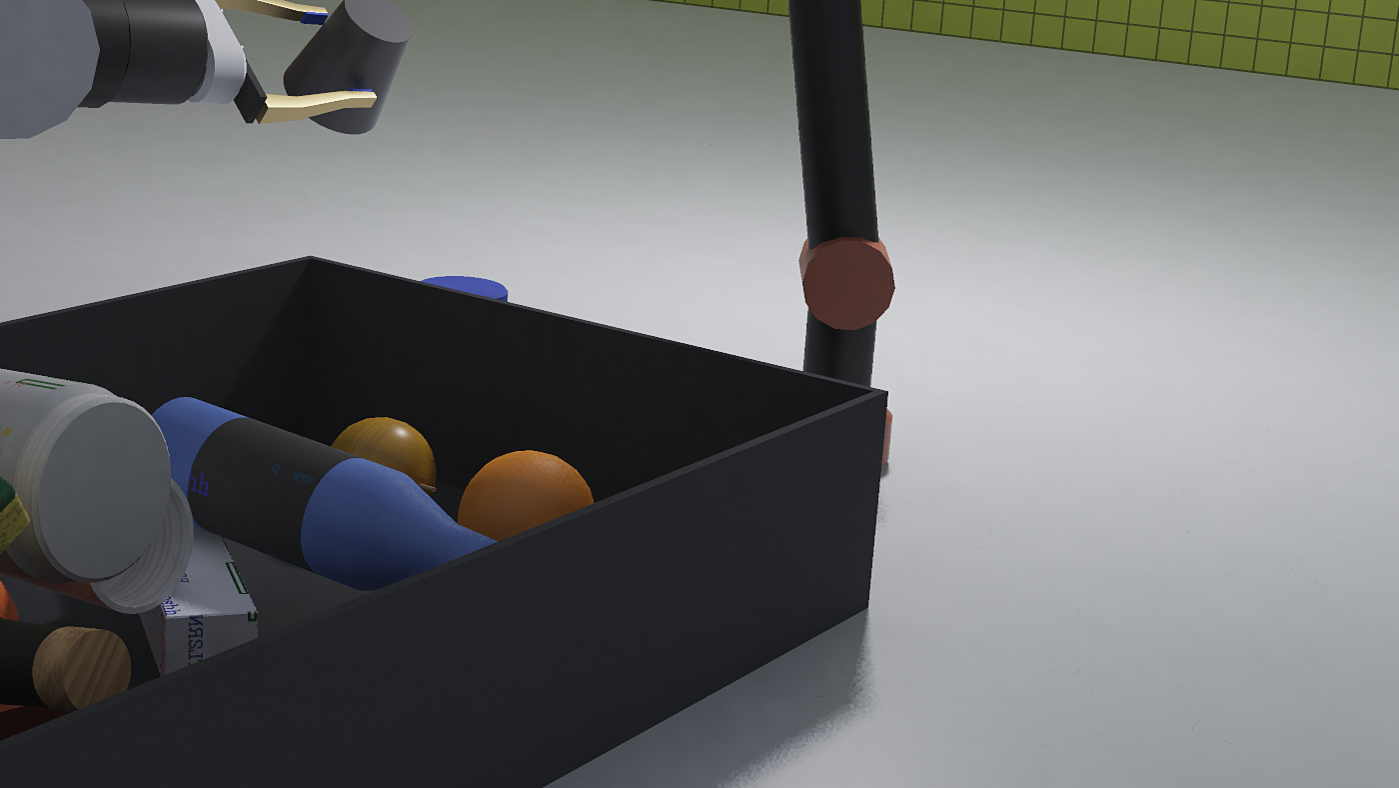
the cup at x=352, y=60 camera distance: 157 centimeters
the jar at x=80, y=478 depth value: 94 centimeters
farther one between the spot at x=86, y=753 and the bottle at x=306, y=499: the bottle at x=306, y=499
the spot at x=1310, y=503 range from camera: 147 centimeters
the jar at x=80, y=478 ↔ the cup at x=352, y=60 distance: 68 centimeters
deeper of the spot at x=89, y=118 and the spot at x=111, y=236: the spot at x=89, y=118
